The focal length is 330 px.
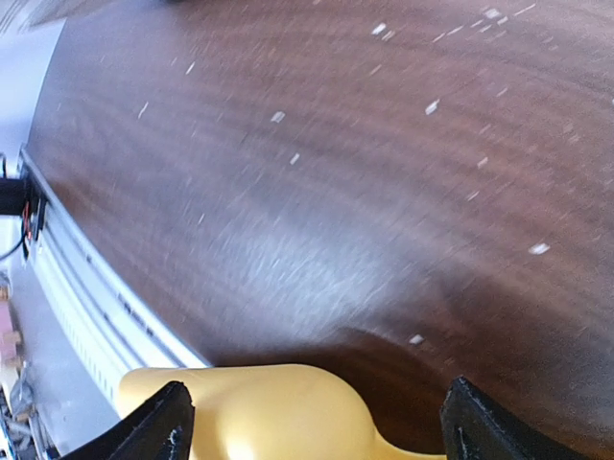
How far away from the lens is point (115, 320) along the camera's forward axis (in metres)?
0.217

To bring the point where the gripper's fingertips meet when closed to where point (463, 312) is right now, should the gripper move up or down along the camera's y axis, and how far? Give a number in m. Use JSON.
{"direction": "up", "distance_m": 0.025}

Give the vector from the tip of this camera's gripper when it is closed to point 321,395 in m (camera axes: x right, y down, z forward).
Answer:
(0.002, -0.001, 0.003)

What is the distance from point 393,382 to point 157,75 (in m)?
0.236

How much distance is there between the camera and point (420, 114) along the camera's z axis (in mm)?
112

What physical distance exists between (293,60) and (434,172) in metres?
0.085

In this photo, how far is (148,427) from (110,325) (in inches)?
7.89

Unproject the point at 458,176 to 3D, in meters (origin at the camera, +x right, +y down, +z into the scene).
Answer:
(0.051, -0.018, 0.105)

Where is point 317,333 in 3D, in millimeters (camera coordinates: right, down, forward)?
(2, 44, 131)

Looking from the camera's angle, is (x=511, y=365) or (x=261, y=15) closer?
(x=511, y=365)

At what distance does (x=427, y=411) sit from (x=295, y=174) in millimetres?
112

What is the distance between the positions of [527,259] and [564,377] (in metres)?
0.047

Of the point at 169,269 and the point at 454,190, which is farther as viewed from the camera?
the point at 169,269

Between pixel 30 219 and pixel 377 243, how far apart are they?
47.2 cm

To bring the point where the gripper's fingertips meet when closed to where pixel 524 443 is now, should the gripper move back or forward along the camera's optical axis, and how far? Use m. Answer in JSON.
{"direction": "back", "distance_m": 0.041}

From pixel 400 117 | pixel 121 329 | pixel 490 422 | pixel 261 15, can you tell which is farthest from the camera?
pixel 121 329

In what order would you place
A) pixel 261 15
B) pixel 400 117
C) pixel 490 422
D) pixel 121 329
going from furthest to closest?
pixel 121 329, pixel 261 15, pixel 400 117, pixel 490 422

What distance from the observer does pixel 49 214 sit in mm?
317

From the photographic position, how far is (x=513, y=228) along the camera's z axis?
95 millimetres

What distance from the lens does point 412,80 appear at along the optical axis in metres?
0.113

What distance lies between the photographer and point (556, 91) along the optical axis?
86 millimetres

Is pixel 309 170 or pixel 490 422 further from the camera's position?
pixel 309 170

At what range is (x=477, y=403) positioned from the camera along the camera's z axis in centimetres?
7.1

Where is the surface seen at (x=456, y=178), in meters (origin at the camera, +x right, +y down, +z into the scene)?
(0.051, -0.017, 0.106)

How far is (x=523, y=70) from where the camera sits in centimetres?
9.2

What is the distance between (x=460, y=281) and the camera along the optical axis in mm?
104

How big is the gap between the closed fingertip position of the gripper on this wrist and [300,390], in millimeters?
6
